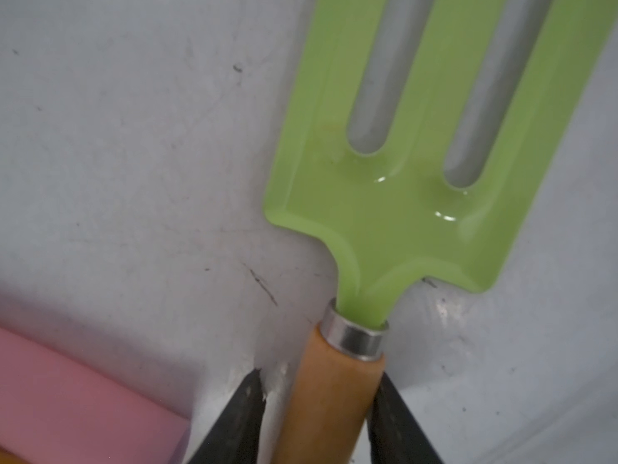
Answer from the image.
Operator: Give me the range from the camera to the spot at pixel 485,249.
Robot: About 2.9 inches
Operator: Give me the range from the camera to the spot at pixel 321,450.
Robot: About 3.0 inches
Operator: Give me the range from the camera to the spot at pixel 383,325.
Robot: About 2.9 inches
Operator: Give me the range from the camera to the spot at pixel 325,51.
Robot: About 2.6 inches
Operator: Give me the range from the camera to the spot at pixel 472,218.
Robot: About 2.8 inches
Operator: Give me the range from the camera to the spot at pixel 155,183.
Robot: About 3.2 inches
